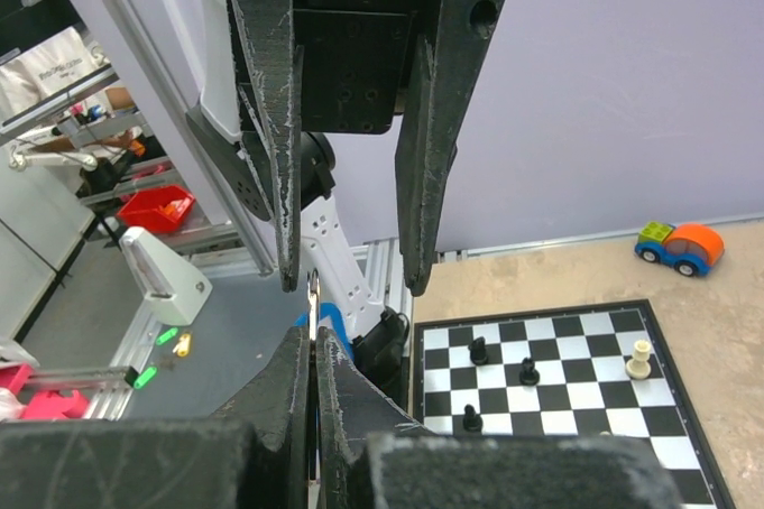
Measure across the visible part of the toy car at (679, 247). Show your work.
Real span ≈ 6.4 cm
Edge pixels: (672, 267), (688, 223)
Span in the image = √((688 − 672)² + (267 − 223)²) = 47 px
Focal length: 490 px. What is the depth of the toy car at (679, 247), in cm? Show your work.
Depth = focal length × real span ÷ span in the image = 490 × 6.4 ÷ 47 = 66.7 cm
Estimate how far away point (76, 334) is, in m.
2.375
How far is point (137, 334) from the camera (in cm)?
98.4
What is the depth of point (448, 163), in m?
0.146
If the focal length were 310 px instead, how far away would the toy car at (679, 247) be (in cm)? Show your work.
Depth = focal length × real span ÷ span in the image = 310 × 6.4 ÷ 47 = 42.2 cm
